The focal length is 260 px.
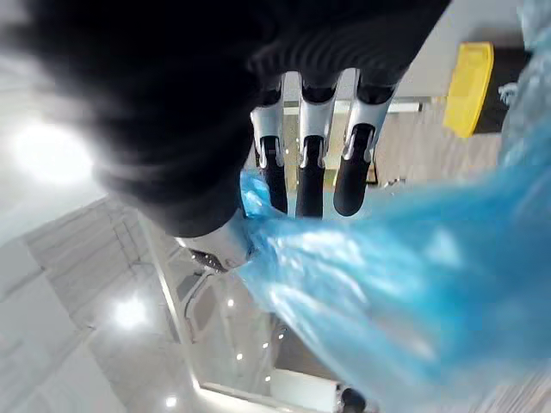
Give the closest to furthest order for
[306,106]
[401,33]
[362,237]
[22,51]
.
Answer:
[22,51], [401,33], [362,237], [306,106]

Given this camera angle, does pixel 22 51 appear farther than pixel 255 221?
No

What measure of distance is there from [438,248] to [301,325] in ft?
0.191

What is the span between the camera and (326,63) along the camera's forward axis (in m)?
0.066

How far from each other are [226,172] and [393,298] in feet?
0.212

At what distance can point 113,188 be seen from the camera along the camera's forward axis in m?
0.067

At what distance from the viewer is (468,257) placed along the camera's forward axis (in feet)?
0.241

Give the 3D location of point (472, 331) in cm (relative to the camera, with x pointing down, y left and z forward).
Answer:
(3.2, -5.5, 7.0)

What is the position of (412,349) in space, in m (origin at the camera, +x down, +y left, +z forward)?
(0.041, -0.044, 0.078)

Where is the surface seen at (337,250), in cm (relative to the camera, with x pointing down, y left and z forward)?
(1.2, -2.4, 9.0)

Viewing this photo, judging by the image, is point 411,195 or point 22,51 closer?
point 22,51

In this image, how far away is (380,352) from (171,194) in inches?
3.26

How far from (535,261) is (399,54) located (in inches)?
2.58

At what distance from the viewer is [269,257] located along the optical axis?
104mm

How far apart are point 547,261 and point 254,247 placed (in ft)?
0.281

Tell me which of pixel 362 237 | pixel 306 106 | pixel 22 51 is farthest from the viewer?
pixel 306 106

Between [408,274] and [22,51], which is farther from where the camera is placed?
[408,274]

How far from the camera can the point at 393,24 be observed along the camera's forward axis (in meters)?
0.057

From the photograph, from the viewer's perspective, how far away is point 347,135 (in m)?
0.138

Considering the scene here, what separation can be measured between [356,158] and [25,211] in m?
1.979

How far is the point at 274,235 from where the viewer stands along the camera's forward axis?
0.100 meters

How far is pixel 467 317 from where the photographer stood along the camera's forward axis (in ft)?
0.232

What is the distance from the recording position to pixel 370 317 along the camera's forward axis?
88mm
